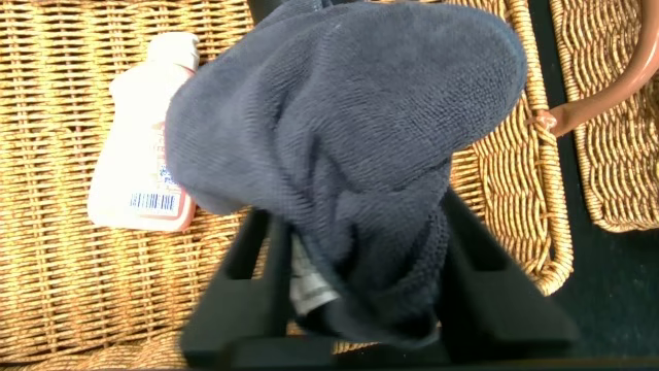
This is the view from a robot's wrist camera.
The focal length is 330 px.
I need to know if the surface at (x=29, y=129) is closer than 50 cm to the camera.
Yes.

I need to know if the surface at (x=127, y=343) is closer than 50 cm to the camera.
Yes.

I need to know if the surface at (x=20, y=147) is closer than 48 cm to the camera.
Yes.

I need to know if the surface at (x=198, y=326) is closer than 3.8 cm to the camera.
No.

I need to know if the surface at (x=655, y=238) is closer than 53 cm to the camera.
Yes.

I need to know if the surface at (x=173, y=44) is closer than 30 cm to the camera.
Yes.

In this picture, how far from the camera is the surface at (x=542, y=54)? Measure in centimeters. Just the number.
27.7

